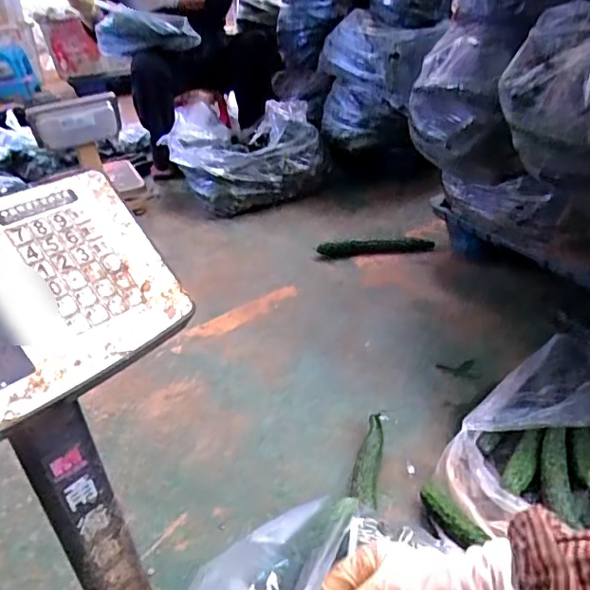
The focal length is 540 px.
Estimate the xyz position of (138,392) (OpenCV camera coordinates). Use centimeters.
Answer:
(-31.4, 19.6, 108.4)

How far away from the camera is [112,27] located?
185.6cm

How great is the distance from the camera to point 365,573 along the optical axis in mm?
376

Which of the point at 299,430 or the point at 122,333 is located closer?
the point at 122,333

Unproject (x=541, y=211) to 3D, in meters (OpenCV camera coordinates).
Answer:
(0.492, -0.168, 1.075)

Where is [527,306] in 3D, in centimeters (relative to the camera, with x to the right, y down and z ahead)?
(55.4, 2.8, 128.0)

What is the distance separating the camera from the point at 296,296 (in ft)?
4.491

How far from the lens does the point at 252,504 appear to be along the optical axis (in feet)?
2.821

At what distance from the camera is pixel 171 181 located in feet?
7.136

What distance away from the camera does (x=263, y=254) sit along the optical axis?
1.564 m

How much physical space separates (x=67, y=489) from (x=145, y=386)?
0.621 m

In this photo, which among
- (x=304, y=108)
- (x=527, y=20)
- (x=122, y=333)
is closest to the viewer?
(x=122, y=333)

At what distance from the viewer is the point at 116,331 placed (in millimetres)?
408

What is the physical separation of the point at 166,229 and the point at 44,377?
5.503 ft

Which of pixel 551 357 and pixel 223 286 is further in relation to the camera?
pixel 223 286

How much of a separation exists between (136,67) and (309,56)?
65.8cm

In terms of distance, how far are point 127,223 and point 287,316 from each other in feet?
2.859

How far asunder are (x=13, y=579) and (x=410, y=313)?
96.4 centimetres

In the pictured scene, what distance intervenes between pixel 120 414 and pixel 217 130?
148.3cm

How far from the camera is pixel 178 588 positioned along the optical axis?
759 mm

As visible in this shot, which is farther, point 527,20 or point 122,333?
point 527,20

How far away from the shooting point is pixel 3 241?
39.4 cm

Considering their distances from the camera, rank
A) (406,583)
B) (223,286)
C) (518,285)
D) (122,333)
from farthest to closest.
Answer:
(223,286) → (518,285) → (122,333) → (406,583)
